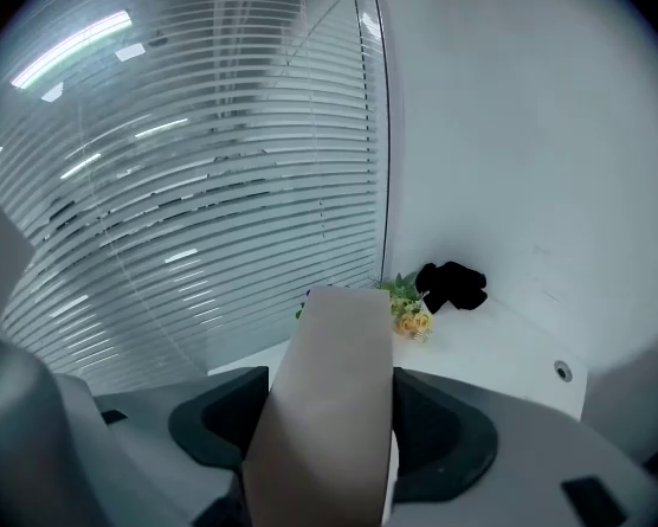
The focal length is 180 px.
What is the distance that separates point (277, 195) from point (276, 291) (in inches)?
7.80

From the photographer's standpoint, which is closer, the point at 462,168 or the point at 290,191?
the point at 290,191

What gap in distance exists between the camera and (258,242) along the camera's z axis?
0.329 meters

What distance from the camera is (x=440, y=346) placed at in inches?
13.74

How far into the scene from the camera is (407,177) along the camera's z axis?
15.14 inches

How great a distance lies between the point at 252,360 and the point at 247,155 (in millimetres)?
418

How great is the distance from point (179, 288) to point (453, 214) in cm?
74.9

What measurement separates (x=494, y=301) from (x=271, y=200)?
0.682 m

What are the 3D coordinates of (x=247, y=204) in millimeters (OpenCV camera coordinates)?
(-142, -106, 296)

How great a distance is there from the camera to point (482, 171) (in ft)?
1.284

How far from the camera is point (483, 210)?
42.4cm

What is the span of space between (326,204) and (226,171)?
20.0 centimetres

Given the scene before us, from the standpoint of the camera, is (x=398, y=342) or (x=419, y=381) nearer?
(x=419, y=381)

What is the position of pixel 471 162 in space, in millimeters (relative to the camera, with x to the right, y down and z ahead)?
(409, -300, 408)

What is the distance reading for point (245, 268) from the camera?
330 millimetres

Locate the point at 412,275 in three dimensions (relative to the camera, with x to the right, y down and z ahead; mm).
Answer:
(192, 25, 391)

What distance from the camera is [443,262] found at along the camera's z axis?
1.926 ft

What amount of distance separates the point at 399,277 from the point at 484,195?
1.188ft

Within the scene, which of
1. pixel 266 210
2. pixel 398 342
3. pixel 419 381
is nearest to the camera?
pixel 419 381

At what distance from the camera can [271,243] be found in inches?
13.48

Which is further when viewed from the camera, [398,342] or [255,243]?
[398,342]

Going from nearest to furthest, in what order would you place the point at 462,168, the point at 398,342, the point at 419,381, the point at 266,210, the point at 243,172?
the point at 419,381
the point at 243,172
the point at 266,210
the point at 398,342
the point at 462,168

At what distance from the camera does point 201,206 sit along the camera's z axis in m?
0.257
